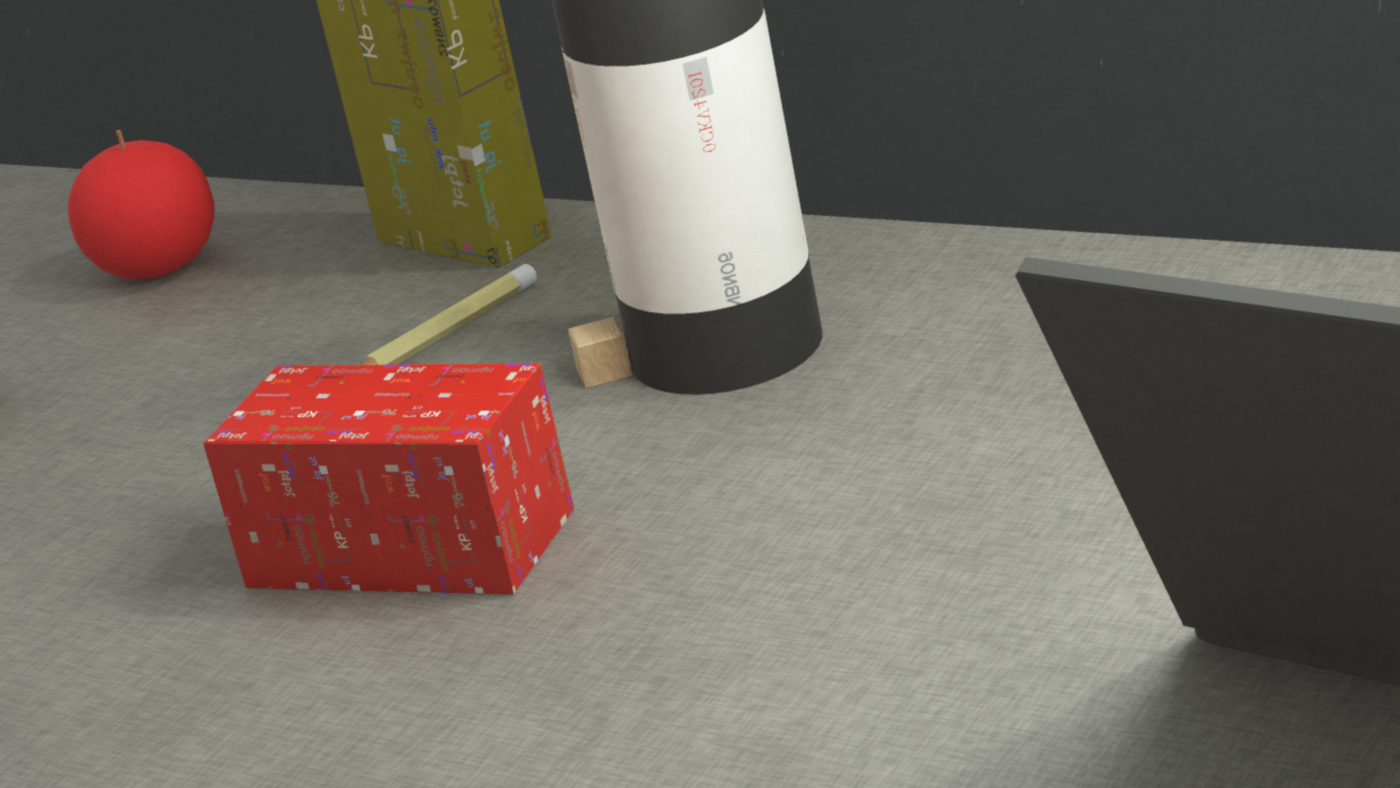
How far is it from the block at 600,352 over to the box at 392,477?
around 0.2 metres
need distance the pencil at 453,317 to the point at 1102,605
around 0.4 metres
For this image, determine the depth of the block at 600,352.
around 1.3 metres
